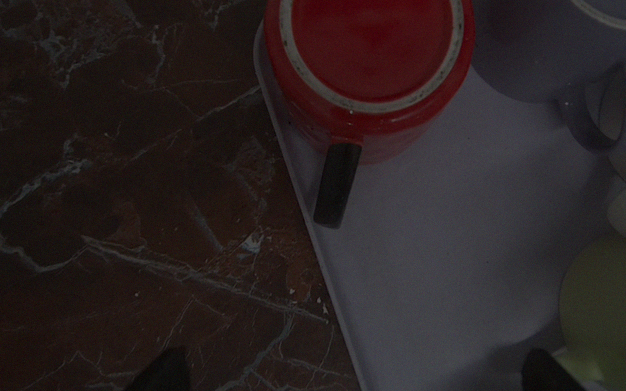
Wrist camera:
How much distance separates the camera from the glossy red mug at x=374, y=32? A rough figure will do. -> 147 millimetres.
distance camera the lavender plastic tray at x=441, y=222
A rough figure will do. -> 226 millimetres.
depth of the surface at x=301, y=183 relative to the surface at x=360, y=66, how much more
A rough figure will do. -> 84 millimetres.
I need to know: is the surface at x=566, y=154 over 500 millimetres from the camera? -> No.
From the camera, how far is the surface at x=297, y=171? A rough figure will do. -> 231 millimetres.
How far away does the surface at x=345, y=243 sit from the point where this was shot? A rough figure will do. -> 230 millimetres.
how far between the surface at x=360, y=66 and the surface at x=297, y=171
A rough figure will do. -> 94 millimetres.
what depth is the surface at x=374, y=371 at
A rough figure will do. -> 227 millimetres.
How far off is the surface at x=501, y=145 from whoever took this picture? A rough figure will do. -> 225 millimetres.
